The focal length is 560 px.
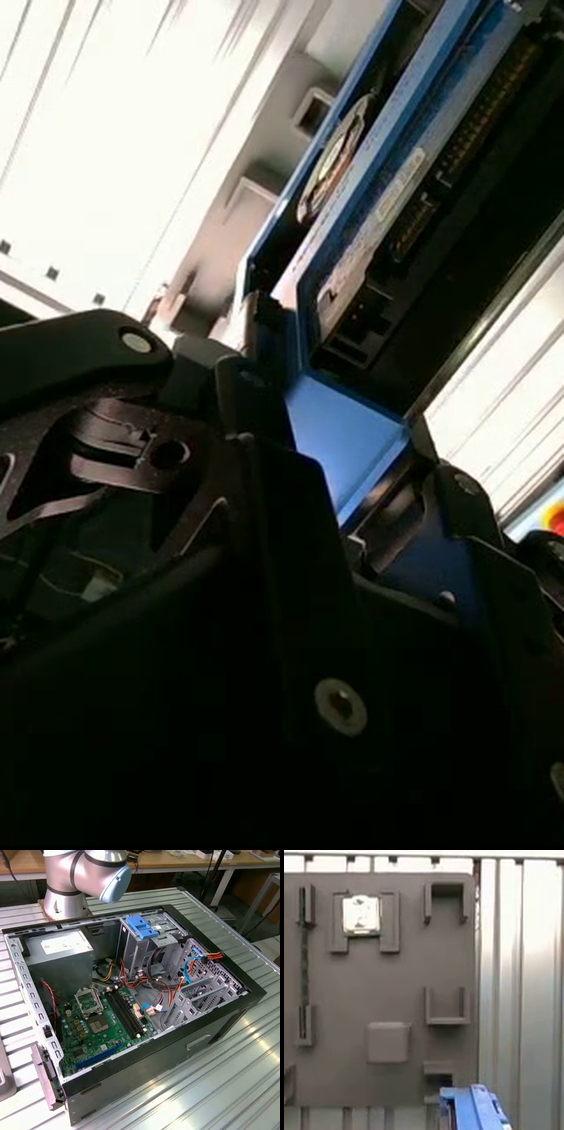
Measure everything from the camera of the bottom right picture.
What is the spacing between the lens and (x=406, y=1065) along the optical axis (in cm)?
52.2

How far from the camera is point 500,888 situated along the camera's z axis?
535mm

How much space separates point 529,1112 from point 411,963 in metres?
0.180

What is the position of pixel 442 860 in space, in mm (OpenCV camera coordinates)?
(18, -123, 534)

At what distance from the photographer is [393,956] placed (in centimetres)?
52.3

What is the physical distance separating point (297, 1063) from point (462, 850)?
0.253m

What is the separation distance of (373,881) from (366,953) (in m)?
0.067

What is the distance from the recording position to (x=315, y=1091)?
1.711 ft

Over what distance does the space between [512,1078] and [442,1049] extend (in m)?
0.073

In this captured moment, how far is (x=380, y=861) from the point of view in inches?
20.98

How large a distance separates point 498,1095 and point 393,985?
145mm

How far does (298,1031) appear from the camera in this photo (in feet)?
1.659

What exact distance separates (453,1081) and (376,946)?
14.2 centimetres

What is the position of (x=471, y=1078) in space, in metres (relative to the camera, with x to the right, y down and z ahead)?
(0.044, 0.083, 0.522)

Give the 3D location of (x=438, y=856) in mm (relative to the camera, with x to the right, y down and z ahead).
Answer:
(14, -127, 534)

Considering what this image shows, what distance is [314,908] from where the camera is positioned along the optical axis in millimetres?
513

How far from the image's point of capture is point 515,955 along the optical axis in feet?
1.751

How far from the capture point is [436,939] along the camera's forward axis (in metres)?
0.525
